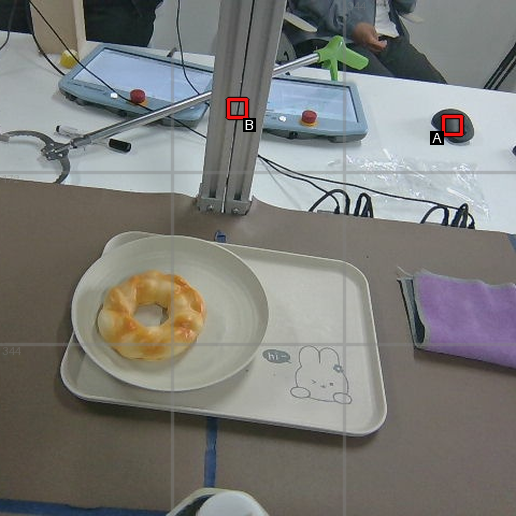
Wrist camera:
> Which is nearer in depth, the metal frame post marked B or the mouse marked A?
The metal frame post.
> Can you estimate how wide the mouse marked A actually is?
85 millimeters.
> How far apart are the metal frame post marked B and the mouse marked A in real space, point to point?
640 millimeters.
